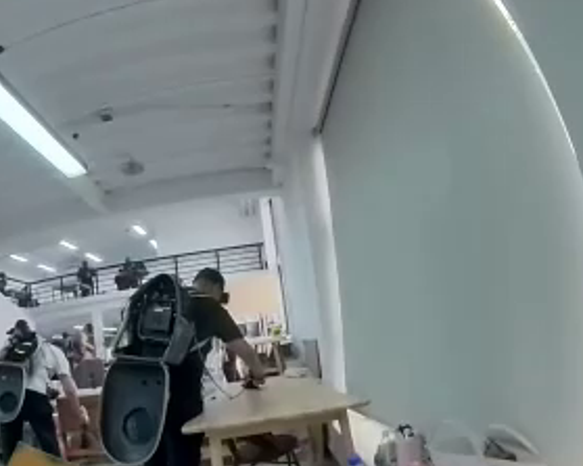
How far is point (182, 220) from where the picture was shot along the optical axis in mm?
4842

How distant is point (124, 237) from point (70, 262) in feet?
3.33

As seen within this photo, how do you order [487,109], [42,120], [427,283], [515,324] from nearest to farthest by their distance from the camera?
[515,324], [487,109], [427,283], [42,120]

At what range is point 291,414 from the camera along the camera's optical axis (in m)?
1.12

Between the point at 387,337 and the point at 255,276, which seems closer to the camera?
the point at 387,337

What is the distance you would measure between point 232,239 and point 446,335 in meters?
4.23

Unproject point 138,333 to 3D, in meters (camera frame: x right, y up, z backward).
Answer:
(-0.741, -0.446, -1.375)

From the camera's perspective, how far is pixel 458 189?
949 mm

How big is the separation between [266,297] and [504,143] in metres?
4.35

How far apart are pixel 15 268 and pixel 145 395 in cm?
520.1

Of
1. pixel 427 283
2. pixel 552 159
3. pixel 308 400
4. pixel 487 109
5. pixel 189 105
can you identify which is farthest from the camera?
pixel 189 105

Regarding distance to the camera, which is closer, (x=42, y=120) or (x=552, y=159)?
(x=552, y=159)

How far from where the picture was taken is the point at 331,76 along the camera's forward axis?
2.01m

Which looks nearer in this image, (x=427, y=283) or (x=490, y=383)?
(x=490, y=383)

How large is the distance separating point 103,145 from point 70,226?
4.121 feet

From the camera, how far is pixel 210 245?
4893mm

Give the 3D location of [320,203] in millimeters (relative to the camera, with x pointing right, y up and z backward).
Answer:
(212, 215, -2386)

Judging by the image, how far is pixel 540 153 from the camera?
2.096 feet

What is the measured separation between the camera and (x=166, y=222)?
4811mm

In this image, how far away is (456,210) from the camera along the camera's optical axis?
0.96m

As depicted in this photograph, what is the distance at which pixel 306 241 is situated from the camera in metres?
2.43

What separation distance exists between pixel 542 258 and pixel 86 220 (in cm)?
392.3

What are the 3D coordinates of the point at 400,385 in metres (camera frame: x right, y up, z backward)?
(0.520, -0.681, -1.305)
